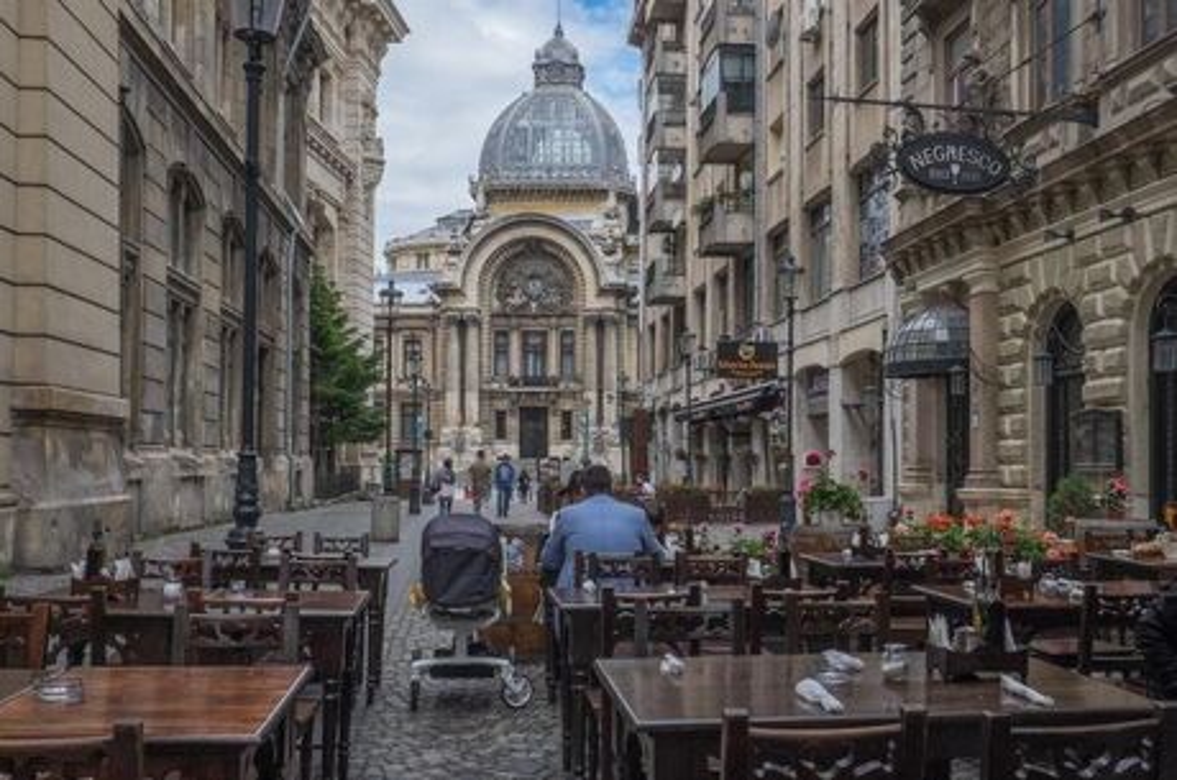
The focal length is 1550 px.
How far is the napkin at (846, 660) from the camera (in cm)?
574.6
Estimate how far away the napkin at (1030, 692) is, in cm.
509.8
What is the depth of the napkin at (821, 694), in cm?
503.1
